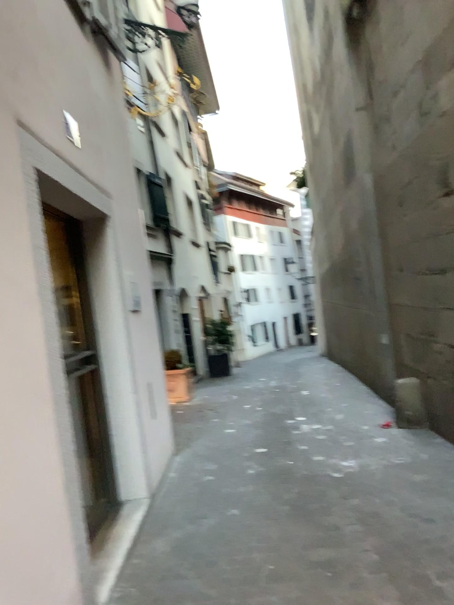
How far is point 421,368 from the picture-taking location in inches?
182

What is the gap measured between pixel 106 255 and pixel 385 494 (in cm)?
252

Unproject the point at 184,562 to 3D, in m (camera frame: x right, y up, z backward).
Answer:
(-0.22, -1.44, -2.72)

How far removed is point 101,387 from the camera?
3.59m

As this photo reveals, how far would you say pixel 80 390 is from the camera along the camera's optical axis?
360 centimetres

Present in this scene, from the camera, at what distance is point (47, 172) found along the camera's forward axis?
2445 millimetres

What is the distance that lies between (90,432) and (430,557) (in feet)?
7.49

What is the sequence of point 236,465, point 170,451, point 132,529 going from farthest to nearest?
point 170,451
point 236,465
point 132,529

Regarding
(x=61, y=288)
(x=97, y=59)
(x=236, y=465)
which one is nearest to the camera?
(x=61, y=288)

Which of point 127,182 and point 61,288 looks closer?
point 61,288

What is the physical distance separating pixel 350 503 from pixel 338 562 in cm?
74

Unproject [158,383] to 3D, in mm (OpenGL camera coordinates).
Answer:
(-600, -773, -4484)

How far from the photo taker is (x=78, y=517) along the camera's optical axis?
2.23 meters

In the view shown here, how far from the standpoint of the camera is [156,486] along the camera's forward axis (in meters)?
3.93

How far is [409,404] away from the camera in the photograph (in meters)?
4.88

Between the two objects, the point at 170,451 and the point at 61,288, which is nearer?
the point at 61,288

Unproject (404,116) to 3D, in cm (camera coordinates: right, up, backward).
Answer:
(161, 163, -457)

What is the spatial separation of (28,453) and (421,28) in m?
4.15

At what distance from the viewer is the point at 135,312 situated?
4.03m

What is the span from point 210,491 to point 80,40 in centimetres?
334

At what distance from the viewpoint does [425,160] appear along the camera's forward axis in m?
4.17

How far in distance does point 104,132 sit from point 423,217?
8.84ft
